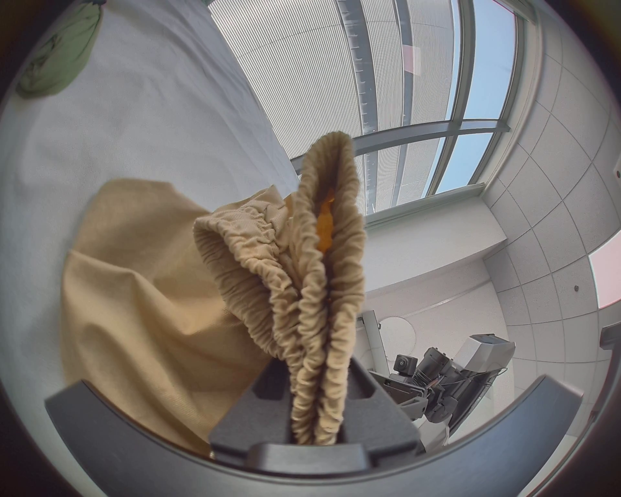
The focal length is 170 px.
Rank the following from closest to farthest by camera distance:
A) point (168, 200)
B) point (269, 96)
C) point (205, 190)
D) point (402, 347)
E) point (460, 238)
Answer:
point (168, 200) < point (205, 190) < point (269, 96) < point (460, 238) < point (402, 347)

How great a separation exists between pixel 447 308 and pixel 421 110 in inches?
105.61

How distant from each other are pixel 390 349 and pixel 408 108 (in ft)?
9.598

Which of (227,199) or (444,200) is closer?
(227,199)

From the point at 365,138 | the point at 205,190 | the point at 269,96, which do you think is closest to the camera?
the point at 205,190

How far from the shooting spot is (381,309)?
2.345 metres

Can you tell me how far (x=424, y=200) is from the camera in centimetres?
185.9

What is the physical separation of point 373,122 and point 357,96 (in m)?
0.277

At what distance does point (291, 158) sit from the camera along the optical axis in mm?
1311

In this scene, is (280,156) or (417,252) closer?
(280,156)

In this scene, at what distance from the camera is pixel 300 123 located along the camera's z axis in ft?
3.414

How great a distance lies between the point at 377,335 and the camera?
77.83 inches

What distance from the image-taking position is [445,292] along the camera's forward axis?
218.8cm

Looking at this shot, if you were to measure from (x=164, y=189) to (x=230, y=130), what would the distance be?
300mm

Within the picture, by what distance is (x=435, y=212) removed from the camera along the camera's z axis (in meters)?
1.948

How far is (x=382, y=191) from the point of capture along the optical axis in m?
1.725

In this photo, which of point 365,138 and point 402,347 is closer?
point 365,138

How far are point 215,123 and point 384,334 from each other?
281.8cm

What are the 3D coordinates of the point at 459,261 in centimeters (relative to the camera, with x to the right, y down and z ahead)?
(198.8, 16.3, 178.6)

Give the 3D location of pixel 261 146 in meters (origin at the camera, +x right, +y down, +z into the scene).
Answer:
(-0.181, -0.381, 0.551)

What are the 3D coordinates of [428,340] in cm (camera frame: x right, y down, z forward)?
(179.7, 138.9, 204.2)

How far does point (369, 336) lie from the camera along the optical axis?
79.28 inches

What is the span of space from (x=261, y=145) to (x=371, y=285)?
1.810 meters
